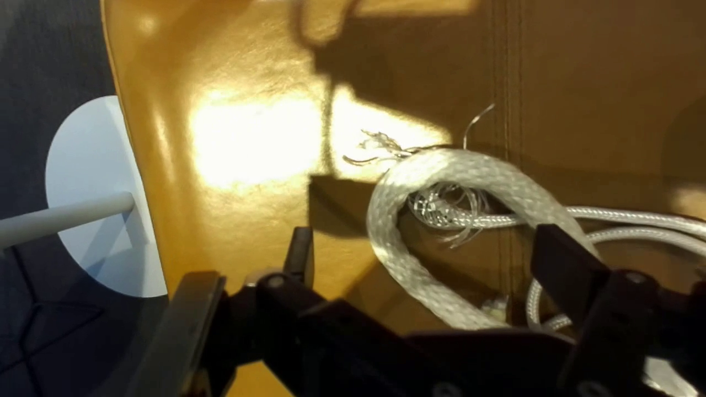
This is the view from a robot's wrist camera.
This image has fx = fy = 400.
- farther object (the shiny tan leather chair at (231,231) | the spot at (490,105)): The shiny tan leather chair at (231,231).
- distance camera to the spot at (525,70): 20.3 cm.
- the spot at (507,100) camera range: 20.7 cm.
- the spot at (32,325) rearward offset from the spot at (518,183): 122.3 cm.
